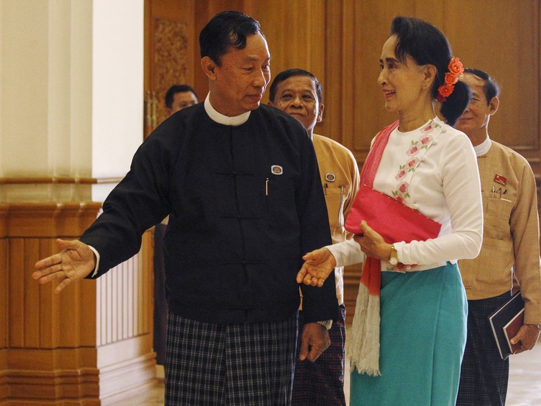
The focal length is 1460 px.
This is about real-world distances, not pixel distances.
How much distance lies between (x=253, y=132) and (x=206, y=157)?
0.59 feet

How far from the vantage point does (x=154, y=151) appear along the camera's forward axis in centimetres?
391

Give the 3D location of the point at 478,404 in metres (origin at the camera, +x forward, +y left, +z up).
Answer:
(5.10, -0.73, -0.70)

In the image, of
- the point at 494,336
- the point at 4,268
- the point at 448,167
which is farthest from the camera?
the point at 4,268

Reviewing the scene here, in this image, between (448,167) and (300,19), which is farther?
(300,19)

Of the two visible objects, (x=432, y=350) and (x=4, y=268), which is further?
(x=4, y=268)

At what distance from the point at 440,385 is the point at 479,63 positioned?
8495mm

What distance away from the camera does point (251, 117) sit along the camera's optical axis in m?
4.09

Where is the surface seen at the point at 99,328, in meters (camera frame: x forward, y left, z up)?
(7.48, 0.88, -0.64)

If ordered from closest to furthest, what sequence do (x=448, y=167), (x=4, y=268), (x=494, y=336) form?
(x=448, y=167)
(x=494, y=336)
(x=4, y=268)

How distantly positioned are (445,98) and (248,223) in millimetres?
728

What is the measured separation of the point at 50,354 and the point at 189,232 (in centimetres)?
356

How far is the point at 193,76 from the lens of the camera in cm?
1210

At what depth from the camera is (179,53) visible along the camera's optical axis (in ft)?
38.9

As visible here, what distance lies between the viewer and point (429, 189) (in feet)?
12.7

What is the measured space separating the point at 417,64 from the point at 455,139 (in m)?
0.30

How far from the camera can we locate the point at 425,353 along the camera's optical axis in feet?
12.6

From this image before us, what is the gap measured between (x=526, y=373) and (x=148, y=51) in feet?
13.0

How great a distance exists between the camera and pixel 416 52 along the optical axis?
4.03m

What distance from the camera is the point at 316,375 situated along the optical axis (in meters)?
5.36

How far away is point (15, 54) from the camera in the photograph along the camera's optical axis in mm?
7340

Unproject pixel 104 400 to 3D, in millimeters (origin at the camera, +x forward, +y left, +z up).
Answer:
(7491, 855, -1014)

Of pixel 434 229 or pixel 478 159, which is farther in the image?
pixel 478 159
